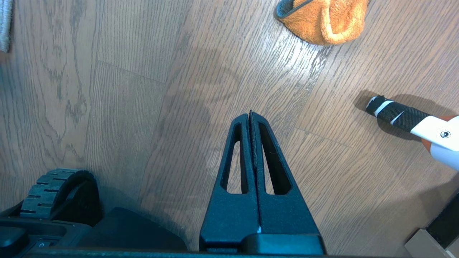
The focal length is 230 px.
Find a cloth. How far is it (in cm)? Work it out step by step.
Location: (322, 19)
Edges: (281, 22), (364, 22)
Span in pixels = 364 − 281 = 83 px
Physical span ≈ 11.8 cm
Distance from the camera = focal length × physical span / span in pixels = 230 × 11.8 / 83 = 32.7 cm
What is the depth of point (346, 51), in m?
0.384
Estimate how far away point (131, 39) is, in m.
0.393
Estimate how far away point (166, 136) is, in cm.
45.4
